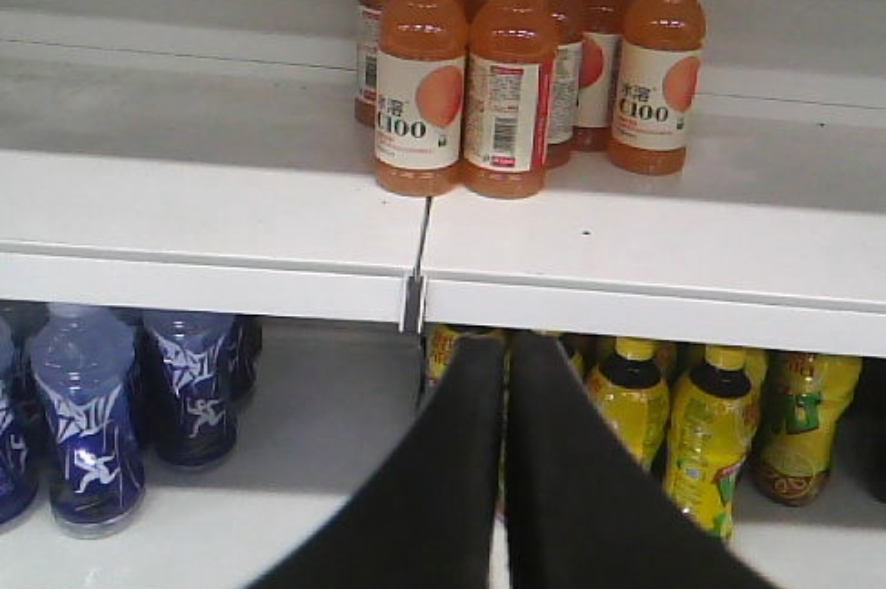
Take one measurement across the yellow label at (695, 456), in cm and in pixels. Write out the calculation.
True span ≈ 5.5 cm
Edge pixels: (667, 450), (740, 466)
Apparent span = √((740 − 667)² + (466 − 450)²) = 75 px
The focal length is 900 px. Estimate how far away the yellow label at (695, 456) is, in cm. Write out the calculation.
Distance = focal length × true span ÷ apparent span = 900 × 5.5 ÷ 75 = 66.0 cm
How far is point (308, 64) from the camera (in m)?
0.848
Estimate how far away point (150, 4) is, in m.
0.827
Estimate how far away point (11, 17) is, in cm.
83.0
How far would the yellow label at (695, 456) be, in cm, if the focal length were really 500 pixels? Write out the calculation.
Distance = focal length × true span ÷ apparent span = 500 × 5.5 ÷ 75 = 36.7 cm
